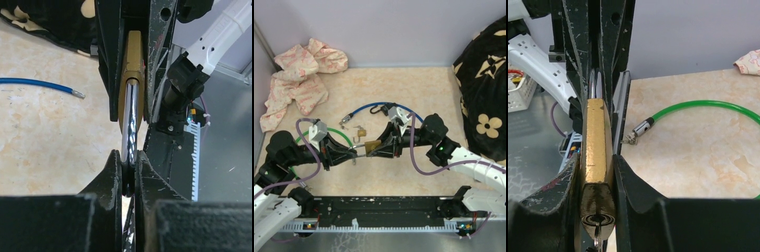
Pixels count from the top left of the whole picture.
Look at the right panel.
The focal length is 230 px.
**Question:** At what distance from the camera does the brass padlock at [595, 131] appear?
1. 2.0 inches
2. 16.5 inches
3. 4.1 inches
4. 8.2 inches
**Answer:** 3.

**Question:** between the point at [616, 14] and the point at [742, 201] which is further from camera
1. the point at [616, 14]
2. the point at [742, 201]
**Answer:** 1.

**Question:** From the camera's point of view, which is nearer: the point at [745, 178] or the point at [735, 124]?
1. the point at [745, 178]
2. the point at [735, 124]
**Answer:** 1.

